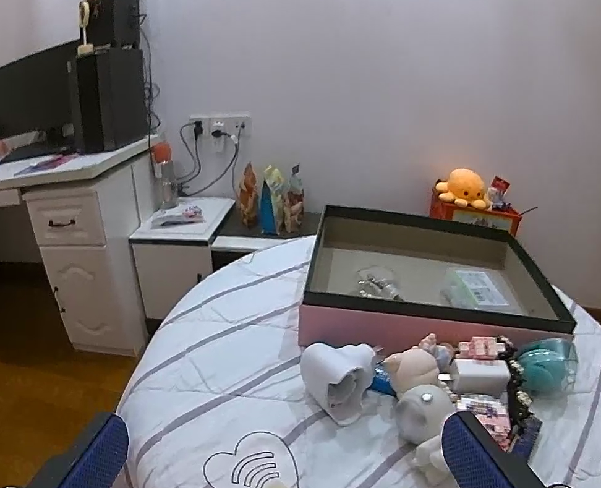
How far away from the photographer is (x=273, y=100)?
1.38 m

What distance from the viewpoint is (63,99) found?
3.994ft

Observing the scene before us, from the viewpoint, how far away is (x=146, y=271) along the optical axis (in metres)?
1.27

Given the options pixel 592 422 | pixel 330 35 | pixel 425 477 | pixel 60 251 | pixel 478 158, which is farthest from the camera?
pixel 478 158

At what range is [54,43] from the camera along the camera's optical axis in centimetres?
126.9

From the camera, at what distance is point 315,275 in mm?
388

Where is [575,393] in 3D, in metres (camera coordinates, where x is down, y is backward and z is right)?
(0.133, -0.283, 0.277)

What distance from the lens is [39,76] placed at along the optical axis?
46.43 inches

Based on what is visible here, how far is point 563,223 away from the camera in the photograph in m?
1.46

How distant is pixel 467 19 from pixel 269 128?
2.945ft

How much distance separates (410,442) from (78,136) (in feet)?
4.34

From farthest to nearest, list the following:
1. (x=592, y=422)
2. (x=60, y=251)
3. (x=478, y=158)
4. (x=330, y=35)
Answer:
(x=478, y=158)
(x=330, y=35)
(x=60, y=251)
(x=592, y=422)

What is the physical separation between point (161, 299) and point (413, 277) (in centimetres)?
109.0

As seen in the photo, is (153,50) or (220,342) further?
(153,50)

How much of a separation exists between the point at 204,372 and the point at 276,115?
4.097 ft

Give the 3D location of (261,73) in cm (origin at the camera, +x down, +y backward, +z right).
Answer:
(-64.8, -133.2, -13.6)

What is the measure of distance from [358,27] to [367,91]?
253 mm

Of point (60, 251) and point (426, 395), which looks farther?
point (60, 251)

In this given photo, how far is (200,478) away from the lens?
0.21 meters

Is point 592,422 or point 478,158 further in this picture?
point 478,158

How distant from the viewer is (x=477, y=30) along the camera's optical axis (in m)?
1.19

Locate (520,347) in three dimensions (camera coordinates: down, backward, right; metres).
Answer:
(0.091, -0.311, 0.212)

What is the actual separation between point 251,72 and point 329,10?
1.240ft
